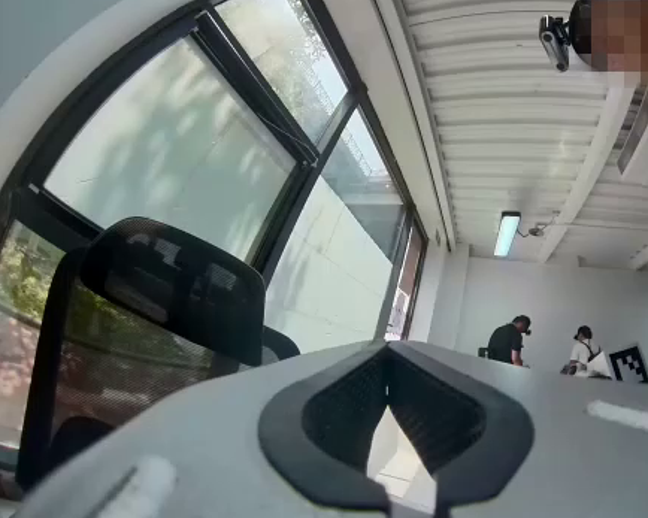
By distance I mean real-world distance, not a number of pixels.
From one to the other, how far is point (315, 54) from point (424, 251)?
306.5cm

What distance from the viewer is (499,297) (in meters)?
2.98

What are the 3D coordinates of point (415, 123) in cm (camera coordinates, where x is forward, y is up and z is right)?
(159.6, 116.8, 74.2)

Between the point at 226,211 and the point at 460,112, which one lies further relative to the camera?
the point at 460,112

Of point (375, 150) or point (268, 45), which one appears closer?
point (268, 45)

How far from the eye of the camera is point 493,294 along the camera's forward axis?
3.05 metres

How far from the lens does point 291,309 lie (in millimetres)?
1353

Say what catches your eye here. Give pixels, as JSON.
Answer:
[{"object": "black mesh office chair", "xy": [154, 290]}]

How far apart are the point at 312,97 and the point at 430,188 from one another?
5.698ft

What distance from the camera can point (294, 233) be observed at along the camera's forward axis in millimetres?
1281

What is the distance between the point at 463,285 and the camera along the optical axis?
10.607 ft

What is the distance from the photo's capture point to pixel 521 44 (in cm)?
70.2

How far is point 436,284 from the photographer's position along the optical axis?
10.383 feet

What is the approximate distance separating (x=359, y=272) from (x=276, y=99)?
1.40m

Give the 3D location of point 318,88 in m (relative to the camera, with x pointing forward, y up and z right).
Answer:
(1.172, 1.030, -0.081)

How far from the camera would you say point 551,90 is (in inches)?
32.84

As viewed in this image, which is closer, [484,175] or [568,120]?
[568,120]

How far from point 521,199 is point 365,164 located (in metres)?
2.09
